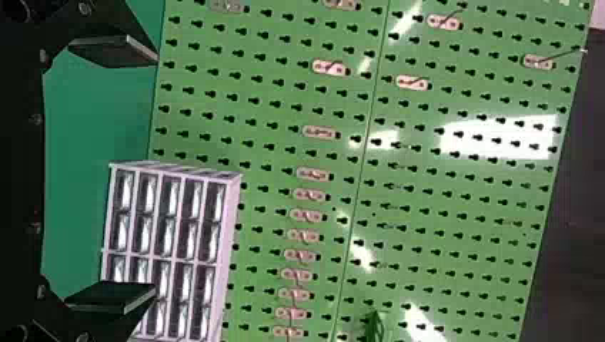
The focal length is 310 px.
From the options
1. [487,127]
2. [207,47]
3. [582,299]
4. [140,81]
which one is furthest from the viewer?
[582,299]

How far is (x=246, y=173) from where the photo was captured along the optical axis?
2.364 ft

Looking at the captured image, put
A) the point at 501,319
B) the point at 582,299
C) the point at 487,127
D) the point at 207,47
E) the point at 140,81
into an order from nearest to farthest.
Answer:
the point at 140,81
the point at 207,47
the point at 487,127
the point at 501,319
the point at 582,299

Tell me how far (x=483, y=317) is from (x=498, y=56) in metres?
0.659

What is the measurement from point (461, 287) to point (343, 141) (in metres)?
0.482

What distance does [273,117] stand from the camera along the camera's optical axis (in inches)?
28.06

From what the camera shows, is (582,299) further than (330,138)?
Yes

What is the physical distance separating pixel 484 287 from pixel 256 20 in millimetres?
861

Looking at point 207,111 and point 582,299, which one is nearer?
point 207,111

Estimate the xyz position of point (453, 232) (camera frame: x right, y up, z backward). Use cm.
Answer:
(37.7, -14.9, -76.5)

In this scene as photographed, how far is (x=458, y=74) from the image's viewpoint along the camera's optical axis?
0.729 meters

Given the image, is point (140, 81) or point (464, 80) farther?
point (464, 80)

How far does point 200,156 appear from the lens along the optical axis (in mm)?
719

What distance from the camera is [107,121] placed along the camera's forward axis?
0.531 metres

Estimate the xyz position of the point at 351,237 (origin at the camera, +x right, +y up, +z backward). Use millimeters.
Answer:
(121, -156, -750)

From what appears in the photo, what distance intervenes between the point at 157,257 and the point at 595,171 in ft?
3.681

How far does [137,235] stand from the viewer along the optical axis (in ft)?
1.890

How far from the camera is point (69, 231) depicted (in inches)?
18.81

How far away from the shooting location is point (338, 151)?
28.68 inches

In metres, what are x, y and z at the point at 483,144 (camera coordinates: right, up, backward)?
(0.443, 0.070, -0.748)

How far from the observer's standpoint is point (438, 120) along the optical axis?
0.736 meters

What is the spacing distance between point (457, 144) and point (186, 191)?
0.626m

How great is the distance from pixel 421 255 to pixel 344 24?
0.586 m
